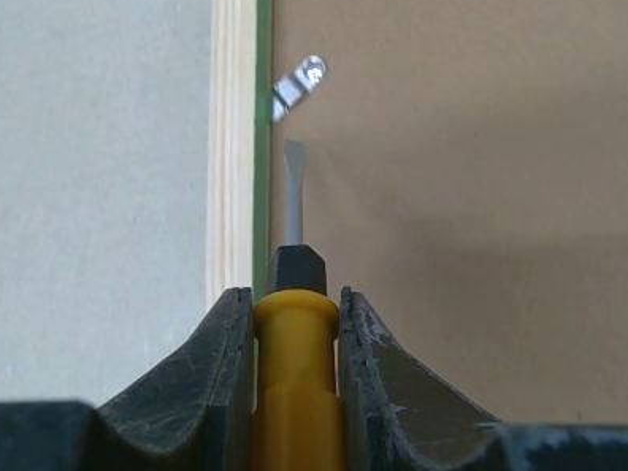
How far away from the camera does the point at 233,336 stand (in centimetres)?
11.2

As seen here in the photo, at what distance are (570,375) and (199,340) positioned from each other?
0.10m

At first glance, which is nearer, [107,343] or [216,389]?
[216,389]

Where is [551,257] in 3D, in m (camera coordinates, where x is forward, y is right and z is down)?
(0.176, 0.060, 0.005)

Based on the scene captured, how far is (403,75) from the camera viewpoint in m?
0.19

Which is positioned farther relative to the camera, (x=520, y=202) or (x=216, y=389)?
(x=520, y=202)

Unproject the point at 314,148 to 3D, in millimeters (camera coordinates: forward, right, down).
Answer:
(198, 0, -25)

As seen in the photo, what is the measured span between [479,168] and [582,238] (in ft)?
0.10

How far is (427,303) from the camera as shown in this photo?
0.19 m

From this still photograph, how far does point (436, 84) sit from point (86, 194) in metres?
0.13

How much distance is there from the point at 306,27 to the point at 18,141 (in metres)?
0.12

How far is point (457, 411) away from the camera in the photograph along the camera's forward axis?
8.4 cm

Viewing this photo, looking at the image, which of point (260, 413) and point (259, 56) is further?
point (259, 56)

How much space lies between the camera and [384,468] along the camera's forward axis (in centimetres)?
6.3

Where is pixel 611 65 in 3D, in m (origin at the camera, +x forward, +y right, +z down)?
(0.172, 0.075, -0.043)

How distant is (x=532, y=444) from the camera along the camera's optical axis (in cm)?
3.4

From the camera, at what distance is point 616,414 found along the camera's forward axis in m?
0.17

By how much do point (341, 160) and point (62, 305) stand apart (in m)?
0.11

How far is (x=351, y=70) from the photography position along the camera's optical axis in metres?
0.20

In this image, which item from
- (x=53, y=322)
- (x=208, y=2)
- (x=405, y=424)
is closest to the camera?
(x=405, y=424)

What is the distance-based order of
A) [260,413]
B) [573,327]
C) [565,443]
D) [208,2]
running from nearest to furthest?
[565,443], [260,413], [573,327], [208,2]

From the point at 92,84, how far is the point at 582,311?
6.80 inches

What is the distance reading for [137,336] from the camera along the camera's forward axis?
22.7 cm
